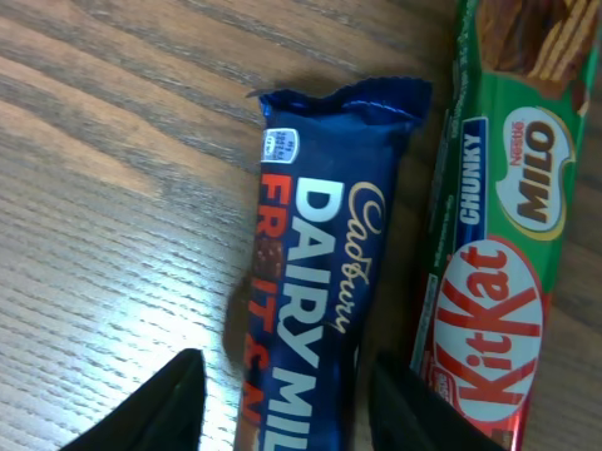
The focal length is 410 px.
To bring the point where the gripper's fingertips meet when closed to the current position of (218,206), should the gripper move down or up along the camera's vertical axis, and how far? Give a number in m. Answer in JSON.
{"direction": "up", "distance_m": 0.039}

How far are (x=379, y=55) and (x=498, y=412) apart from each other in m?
0.089

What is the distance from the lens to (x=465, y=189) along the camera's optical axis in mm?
88

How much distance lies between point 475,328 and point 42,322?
0.113m

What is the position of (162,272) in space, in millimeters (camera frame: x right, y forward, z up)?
(-38, 109, -13)

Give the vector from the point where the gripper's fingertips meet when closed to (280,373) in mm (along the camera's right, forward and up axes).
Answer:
(0, -6, 1)

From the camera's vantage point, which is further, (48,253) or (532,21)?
(48,253)

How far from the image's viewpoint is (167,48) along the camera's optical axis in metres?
0.104

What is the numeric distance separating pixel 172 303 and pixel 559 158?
0.098 metres

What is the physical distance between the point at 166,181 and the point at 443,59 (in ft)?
0.256

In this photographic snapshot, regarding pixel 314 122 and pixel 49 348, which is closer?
pixel 314 122

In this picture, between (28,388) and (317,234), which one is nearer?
(317,234)

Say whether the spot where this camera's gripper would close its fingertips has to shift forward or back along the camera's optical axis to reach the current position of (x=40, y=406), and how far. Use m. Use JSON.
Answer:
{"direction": "forward", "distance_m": 0.018}

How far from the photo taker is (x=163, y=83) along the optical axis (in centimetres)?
10.5

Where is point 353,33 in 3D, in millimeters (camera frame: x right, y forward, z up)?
(13, 104, 49)

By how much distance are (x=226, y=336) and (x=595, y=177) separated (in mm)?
105

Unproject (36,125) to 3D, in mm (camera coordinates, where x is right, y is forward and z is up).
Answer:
(-71, 106, 27)

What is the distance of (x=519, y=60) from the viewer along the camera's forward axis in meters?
0.084

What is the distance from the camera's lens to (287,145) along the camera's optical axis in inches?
3.45

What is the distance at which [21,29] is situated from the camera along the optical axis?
10.4cm

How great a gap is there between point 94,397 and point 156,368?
2.0 centimetres

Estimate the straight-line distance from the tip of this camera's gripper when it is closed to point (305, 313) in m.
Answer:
0.018

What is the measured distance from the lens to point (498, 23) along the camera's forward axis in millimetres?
85

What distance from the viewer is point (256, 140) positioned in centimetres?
10.6

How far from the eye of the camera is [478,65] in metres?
0.088
